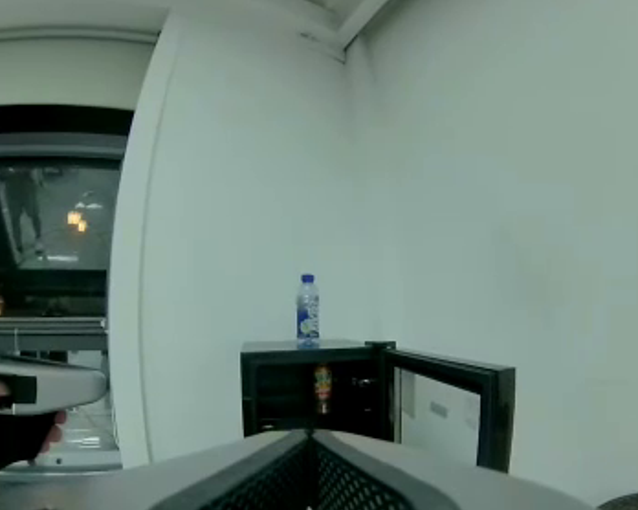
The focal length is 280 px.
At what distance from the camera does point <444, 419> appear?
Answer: Its depth is about 420 millimetres.
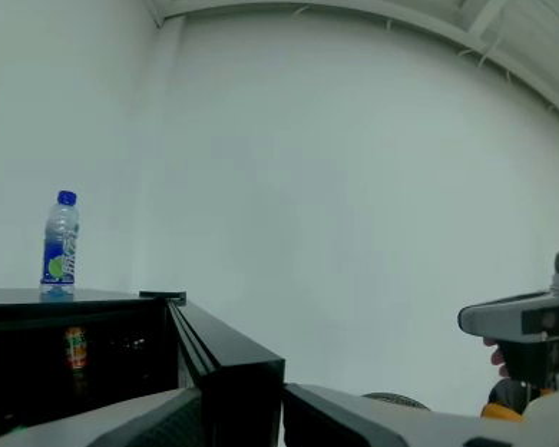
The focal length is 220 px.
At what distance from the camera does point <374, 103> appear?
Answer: Its depth is about 997 millimetres.
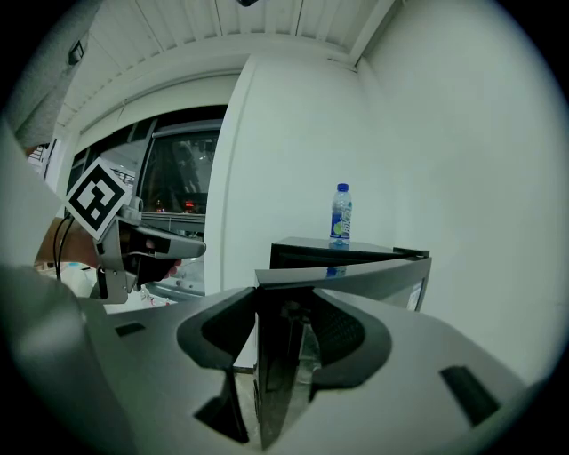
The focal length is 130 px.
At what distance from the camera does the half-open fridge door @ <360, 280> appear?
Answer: Its depth is about 110 millimetres.
